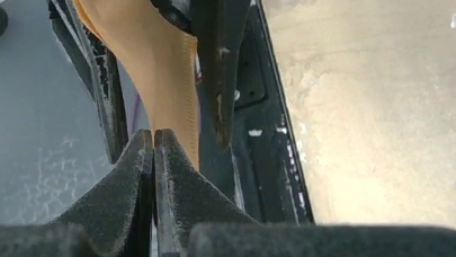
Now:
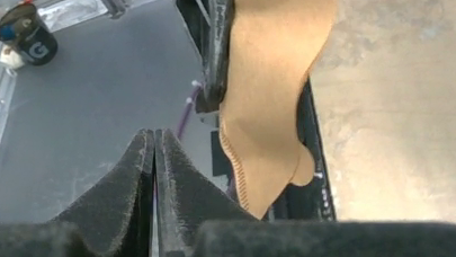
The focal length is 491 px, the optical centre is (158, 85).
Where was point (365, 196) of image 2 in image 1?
[331, 148]
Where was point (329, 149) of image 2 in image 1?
[292, 100]
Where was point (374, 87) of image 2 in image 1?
[335, 25]
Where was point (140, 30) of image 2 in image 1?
out of view
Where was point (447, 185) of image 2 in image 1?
[416, 127]
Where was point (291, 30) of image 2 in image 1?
moved
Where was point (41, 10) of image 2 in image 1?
out of view
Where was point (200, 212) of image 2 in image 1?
on the gripper
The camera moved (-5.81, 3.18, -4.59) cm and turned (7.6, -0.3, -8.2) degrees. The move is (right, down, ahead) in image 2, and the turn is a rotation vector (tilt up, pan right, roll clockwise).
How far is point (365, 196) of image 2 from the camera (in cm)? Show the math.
In image 1: (331, 148)
Lens distortion: small
Without the rotation = (331, 148) rotated by (-7.6, 0.3, 8.2) degrees = (323, 241)
Parallax in y = 241 - 196 = 45 px
Pixels from centre = 241 - 85 = 156 px
Depth = (focal length · move down - pixels from centre · move ahead) / parallax = (491 · 3.18 - 156 · (-4.59)) / 45 = (1561.38 - (-716.04)) / 45 = 2277.42 / 45 = 50.6 cm
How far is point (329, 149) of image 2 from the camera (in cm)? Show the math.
In image 1: (292, 100)
Lens distortion: small
Without the rotation = (292, 100) rotated by (-7.6, 0.3, 8.2) degrees = (289, 185)
Parallax in x = 289 - 329 = -40 px
Pixels from centre = 289 - 158 = 131 px
Depth = (focal length · move right - pixels from centre · move ahead) / parallax = (491 · (-5.81) - 131 · (-4.59)) / (-40) = (-2852.71 - (-601.29)) / (-40) = -2251.42 / (-40) = 56.3 cm
